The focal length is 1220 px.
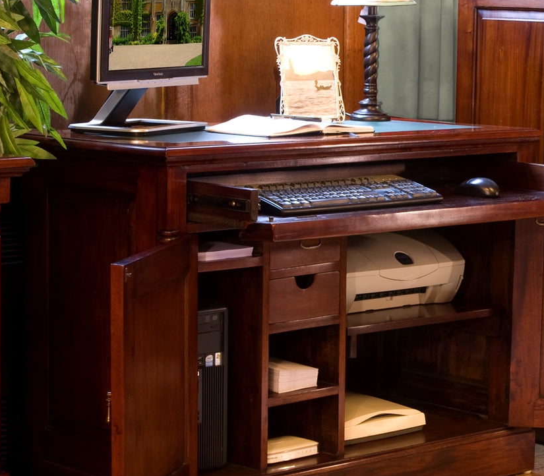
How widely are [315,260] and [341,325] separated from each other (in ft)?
0.56

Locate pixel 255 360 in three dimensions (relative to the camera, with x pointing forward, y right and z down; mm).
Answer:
(2664, -36, 268)

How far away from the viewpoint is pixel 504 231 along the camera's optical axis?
3.07 metres

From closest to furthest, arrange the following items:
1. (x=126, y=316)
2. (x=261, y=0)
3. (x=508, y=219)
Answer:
(x=126, y=316) < (x=508, y=219) < (x=261, y=0)

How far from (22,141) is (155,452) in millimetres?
688

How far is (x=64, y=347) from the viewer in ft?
9.08

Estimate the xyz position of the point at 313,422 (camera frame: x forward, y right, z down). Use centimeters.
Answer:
(287, 10, 43)

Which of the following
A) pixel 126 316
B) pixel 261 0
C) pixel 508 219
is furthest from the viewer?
pixel 261 0

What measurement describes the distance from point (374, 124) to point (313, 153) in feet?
1.59

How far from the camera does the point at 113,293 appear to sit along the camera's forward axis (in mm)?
2166

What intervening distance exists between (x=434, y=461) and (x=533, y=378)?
332 mm

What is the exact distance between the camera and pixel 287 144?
2.65m

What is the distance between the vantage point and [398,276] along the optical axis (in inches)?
117

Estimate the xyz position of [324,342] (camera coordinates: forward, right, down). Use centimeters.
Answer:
(281, 12, 24)

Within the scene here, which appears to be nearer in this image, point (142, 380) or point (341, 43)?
point (142, 380)

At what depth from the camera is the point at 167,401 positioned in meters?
2.44

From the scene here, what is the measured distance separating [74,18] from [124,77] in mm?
373

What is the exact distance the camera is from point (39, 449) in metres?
2.86

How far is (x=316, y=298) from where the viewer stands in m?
2.75

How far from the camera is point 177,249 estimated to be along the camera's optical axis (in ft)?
7.95

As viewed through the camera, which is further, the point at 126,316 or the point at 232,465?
the point at 232,465

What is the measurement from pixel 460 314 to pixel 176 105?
93 cm

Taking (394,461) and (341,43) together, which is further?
(341,43)
